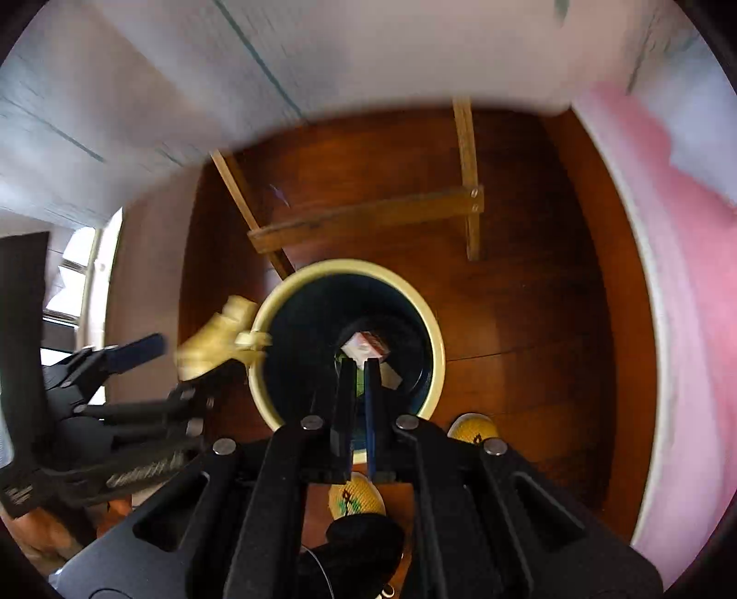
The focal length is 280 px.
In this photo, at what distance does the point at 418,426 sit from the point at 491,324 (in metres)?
0.52

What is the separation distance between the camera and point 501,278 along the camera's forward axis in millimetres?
545

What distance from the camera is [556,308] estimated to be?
1.629 feet

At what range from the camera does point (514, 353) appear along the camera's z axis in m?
0.50

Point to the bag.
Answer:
(217, 341)

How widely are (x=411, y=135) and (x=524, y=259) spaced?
0.45m

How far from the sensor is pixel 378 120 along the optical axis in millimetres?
732

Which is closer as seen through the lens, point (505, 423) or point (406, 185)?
point (505, 423)

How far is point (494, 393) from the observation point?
0.50 meters

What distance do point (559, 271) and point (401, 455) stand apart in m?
0.62

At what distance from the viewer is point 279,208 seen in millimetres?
748

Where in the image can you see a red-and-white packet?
(366, 346)

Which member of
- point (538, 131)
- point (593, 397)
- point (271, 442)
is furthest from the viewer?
point (538, 131)

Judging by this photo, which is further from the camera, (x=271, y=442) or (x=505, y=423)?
(x=505, y=423)

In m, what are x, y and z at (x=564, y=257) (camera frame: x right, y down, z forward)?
(0.452, -0.074, 0.512)

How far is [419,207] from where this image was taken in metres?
0.43

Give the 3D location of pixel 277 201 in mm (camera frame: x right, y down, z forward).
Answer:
(-240, -255, 757)

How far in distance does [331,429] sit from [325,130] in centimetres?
88.6

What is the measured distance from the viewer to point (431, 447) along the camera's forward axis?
0.213 ft
